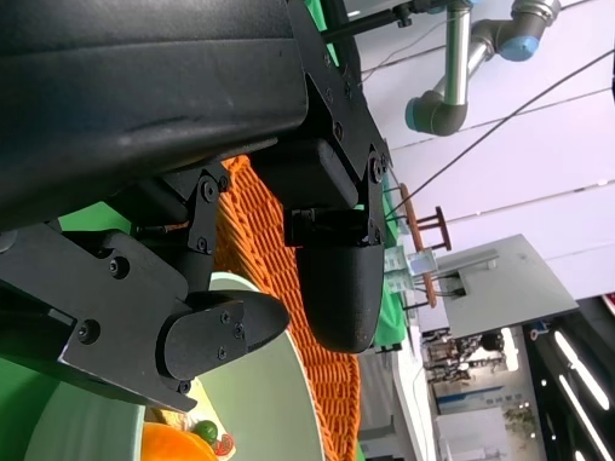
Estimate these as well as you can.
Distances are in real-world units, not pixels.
(1) How far is the point at (392, 409) away from the point at (580, 451)? Reply in plain English.
Solution: Roughly 5.07 metres.
(2) From where this photo was taken, how far away is the point at (392, 409)? Reply in plain English.
Solution: Roughly 1.21 metres.
(3) Between the point at (593, 240) and the point at (535, 335), how far is it? Reply in plain English.
Solution: Around 3.20 metres.
(4) Depth to the point at (519, 52), please. Reply in plain English.
Solution: It's roughly 1.52 metres from the lens.
(5) Check which of the point at (515, 105) and the point at (411, 125) is farther from the camera. Reply in plain English.
Solution: The point at (515, 105) is deeper.
(6) For this image, determine the depth of the point at (535, 335). Reply in plain English.
Solution: Somewhere near 4.92 metres.
